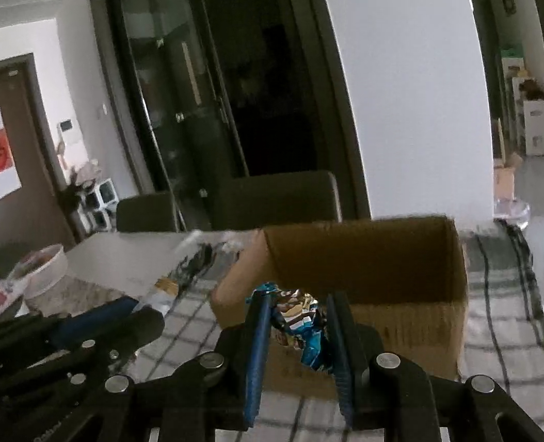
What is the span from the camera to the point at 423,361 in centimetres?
23.1

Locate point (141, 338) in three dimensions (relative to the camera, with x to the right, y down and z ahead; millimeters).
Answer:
(-68, 60, 146)

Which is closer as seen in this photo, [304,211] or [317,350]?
[317,350]

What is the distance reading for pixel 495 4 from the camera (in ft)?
8.589

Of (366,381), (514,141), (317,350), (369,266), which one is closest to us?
(366,381)

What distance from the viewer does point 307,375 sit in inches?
11.72

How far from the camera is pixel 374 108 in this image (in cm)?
123.7

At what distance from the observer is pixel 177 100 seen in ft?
5.956

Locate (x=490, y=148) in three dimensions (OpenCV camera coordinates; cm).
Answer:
(90.9, -30.2, 108.5)

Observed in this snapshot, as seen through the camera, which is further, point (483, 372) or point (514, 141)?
point (514, 141)

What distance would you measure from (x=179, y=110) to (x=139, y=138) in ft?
1.396

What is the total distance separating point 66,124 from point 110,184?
661 mm

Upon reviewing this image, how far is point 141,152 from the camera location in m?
2.090

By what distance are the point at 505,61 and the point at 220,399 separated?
4213 mm

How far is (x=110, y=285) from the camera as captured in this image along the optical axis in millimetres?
741

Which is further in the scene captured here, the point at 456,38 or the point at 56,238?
the point at 56,238

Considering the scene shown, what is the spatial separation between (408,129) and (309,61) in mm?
598

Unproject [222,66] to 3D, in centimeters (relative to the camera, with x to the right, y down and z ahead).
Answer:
(-28.8, -84.4, 160.0)

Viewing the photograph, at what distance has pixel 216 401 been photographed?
67mm

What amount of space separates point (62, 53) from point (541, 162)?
14.659 feet

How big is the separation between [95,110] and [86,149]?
1.252 feet

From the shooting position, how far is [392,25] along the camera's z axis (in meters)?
1.039

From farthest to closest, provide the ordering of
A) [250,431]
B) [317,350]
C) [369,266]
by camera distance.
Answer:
[369,266] → [250,431] → [317,350]
